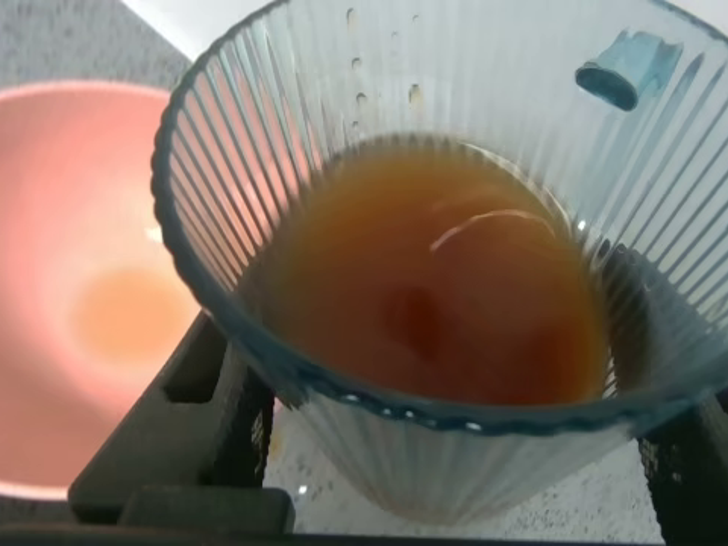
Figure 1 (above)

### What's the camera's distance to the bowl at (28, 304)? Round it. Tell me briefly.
The bowl at (28, 304) sits 8 inches from the camera.

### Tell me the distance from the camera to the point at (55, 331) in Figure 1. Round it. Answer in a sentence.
The point at (55, 331) in Figure 1 lies at roughly 9 inches from the camera.

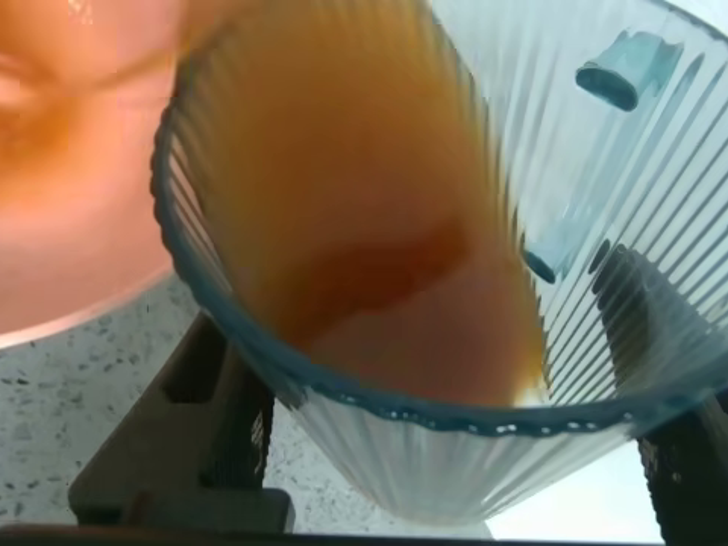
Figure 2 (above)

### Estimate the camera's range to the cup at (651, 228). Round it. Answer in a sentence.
Judging by eye, the cup at (651, 228) is 4 inches from the camera.

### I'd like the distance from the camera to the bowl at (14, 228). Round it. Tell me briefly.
The depth of the bowl at (14, 228) is 5 inches.

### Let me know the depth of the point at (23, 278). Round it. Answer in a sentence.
In camera coordinates, the point at (23, 278) has a depth of 5 inches.

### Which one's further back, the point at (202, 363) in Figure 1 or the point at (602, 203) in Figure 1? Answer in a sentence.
Measured from the camera, the farther of the point at (202, 363) in Figure 1 and the point at (602, 203) in Figure 1 is the point at (602, 203) in Figure 1.

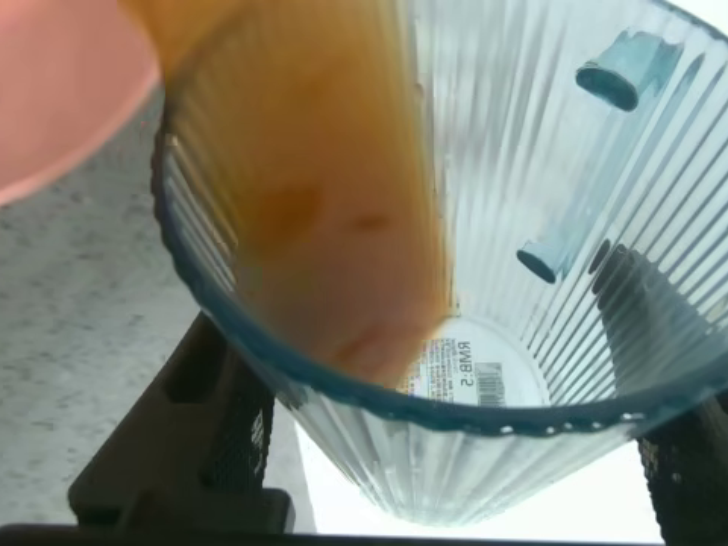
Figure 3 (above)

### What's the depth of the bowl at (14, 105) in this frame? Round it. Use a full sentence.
The camera's distance to the bowl at (14, 105) comes out to 5 inches.

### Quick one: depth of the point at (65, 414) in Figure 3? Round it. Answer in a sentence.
Measured from the camera, the point at (65, 414) in Figure 3 is 9 inches away.

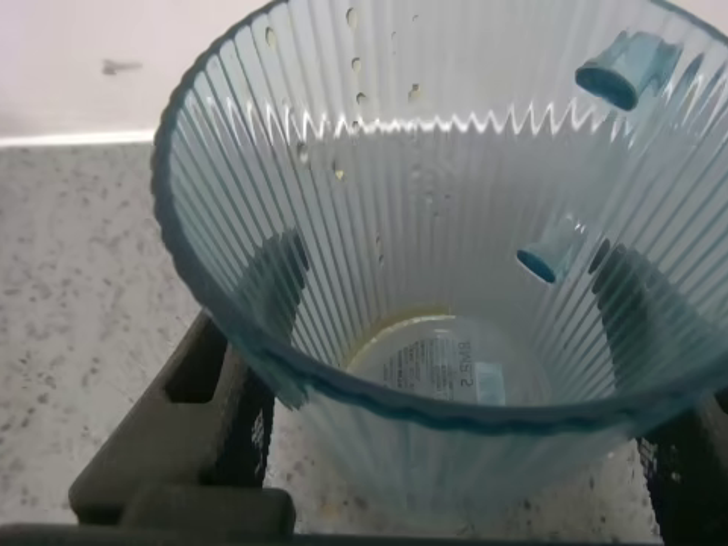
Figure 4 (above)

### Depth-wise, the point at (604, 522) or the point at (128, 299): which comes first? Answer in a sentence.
In the depth comparison of the point at (604, 522) and the point at (128, 299), the closer one is the point at (604, 522).

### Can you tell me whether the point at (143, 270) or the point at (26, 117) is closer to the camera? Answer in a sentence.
Checking the point at (143, 270) against the point at (26, 117), the one with less depth is the point at (143, 270).

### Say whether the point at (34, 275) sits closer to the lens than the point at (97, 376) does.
no

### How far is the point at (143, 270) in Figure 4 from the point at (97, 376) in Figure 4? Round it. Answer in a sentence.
The distance from the point at (143, 270) in Figure 4 to the point at (97, 376) in Figure 4 is 2 inches.

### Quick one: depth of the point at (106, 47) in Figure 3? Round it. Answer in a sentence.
The camera is separated from the point at (106, 47) in Figure 3 by 5 inches.

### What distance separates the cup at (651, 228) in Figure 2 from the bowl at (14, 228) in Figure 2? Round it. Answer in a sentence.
Going straight from the cup at (651, 228) in Figure 2 to the bowl at (14, 228) in Figure 2 covers 6 inches.

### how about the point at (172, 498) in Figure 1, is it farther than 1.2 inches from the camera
yes

